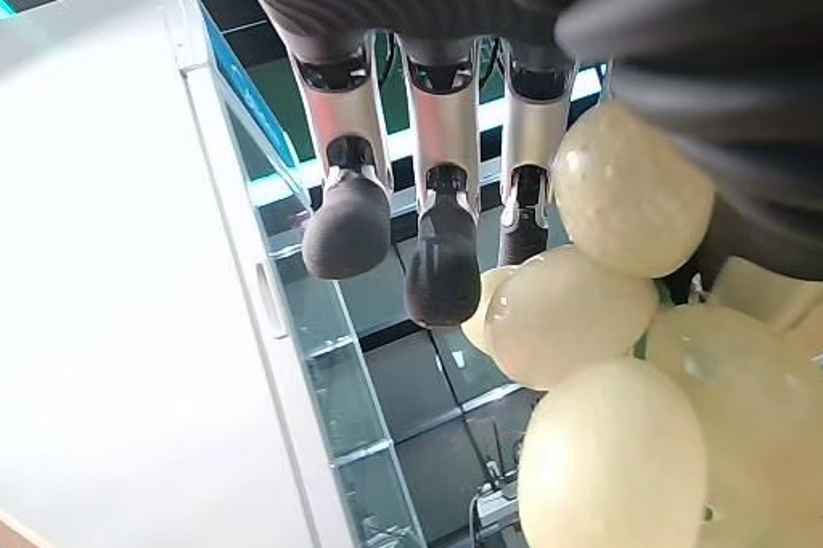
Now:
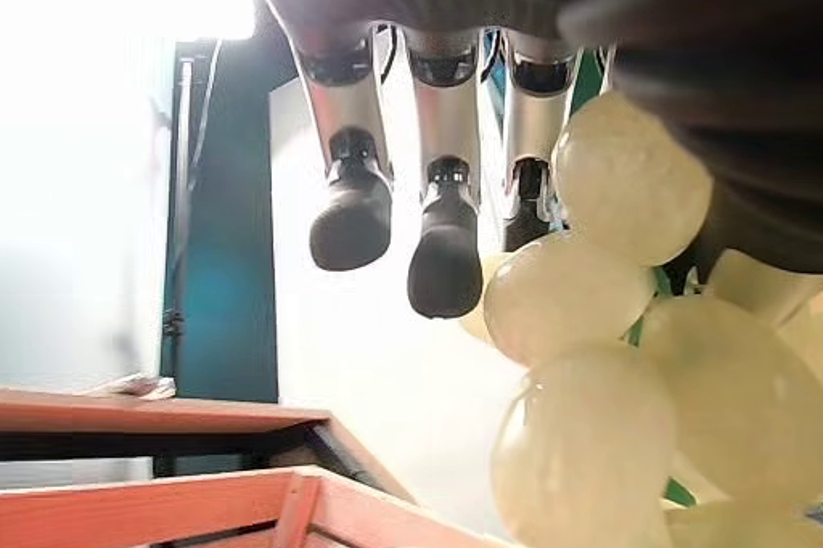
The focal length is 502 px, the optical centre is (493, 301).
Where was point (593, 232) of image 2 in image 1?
moved
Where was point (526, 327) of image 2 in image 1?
moved
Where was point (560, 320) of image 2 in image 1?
moved
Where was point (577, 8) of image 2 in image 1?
on the gripper
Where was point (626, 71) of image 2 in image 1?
on the gripper
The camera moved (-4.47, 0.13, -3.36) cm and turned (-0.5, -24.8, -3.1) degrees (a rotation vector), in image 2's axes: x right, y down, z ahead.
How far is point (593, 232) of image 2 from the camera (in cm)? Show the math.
Same point in image 1: it moved, so can't triangulate
Estimated depth ≈ 7.7 cm
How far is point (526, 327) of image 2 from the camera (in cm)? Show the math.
Same point in image 1: it moved, so can't triangulate
Estimated depth ≈ 8.2 cm
